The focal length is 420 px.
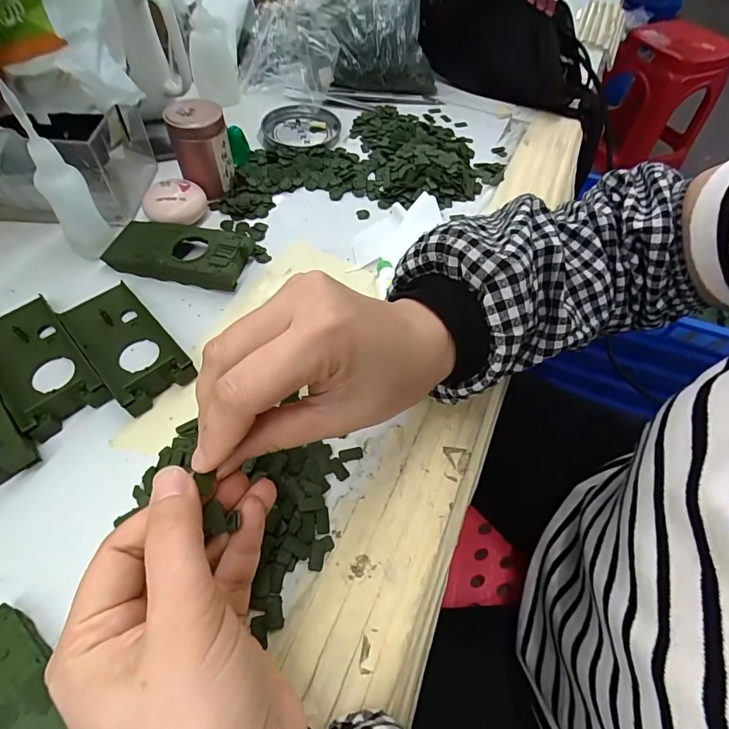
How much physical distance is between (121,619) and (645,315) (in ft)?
1.12

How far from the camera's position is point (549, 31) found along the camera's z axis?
1.510 feet

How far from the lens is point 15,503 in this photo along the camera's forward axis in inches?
8.95

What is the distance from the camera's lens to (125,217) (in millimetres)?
348

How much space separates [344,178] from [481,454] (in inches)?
10.81

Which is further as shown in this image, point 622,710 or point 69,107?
point 69,107

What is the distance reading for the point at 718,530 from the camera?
0.580 ft

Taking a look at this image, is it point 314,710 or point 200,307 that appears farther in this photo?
point 200,307

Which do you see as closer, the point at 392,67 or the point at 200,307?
the point at 200,307

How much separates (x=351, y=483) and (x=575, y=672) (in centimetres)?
18.5

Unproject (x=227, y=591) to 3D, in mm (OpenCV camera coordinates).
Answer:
(-57, 95, 178)

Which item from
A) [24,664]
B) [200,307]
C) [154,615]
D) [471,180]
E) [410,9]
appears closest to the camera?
[154,615]

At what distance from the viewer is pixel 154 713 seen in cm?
12.2

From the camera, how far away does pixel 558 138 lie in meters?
0.45

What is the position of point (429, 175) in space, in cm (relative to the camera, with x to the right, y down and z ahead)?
(5.9, -17.1, 38.4)

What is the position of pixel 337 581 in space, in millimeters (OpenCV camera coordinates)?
(-14, 109, 214)

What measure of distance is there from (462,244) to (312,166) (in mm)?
241

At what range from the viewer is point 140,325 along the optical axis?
29.4 cm

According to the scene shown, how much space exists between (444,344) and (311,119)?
36.6cm

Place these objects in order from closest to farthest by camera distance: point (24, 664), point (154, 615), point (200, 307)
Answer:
point (154, 615) → point (24, 664) → point (200, 307)

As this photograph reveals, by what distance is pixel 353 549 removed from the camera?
0.22 m

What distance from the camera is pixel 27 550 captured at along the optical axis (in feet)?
0.71

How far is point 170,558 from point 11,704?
0.11 meters
